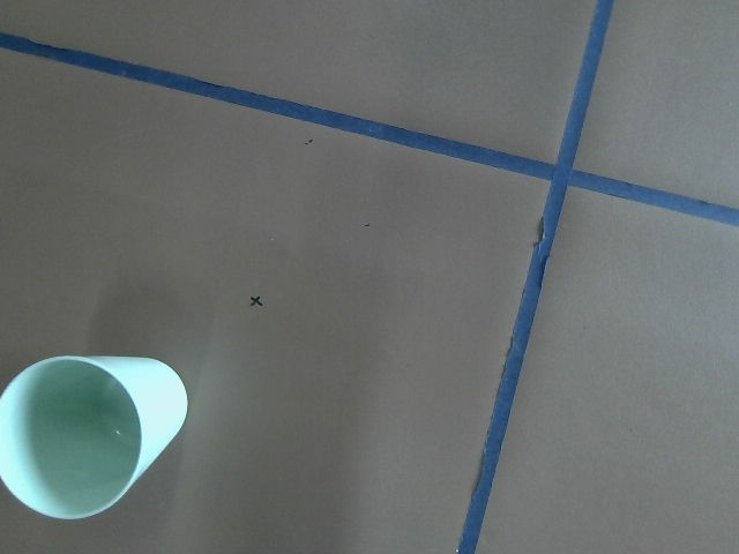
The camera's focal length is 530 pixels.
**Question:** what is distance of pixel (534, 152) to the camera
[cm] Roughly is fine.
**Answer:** 33 cm

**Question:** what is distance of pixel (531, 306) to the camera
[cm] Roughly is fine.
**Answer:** 33 cm

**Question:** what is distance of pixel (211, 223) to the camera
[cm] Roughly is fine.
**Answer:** 34 cm

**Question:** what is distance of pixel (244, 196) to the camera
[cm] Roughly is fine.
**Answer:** 34 cm

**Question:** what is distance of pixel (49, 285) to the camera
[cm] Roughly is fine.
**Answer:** 34 cm

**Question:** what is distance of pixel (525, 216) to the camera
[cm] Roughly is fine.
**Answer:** 33 cm

